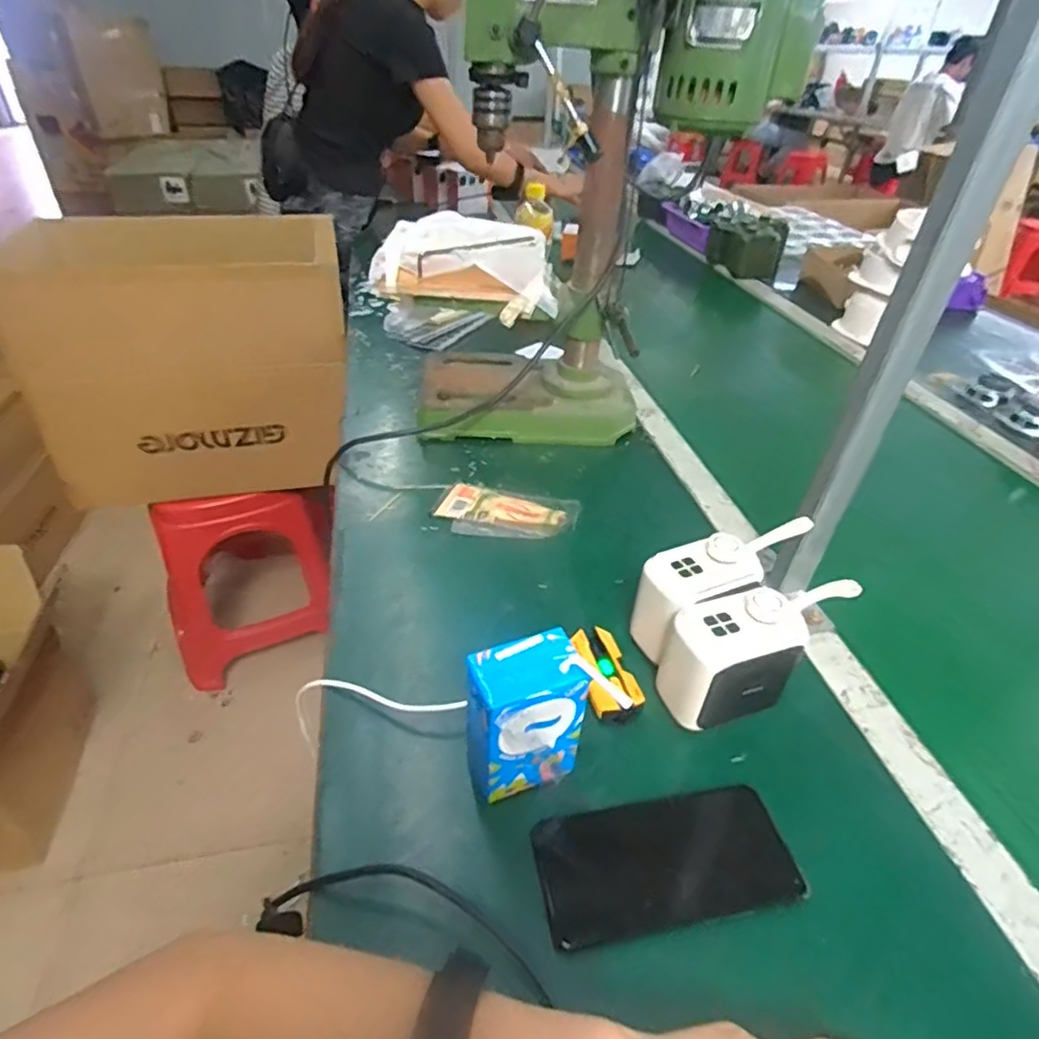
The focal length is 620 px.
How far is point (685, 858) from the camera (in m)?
0.374
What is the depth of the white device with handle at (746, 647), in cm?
45.1
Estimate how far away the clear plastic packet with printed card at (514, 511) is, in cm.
64.6
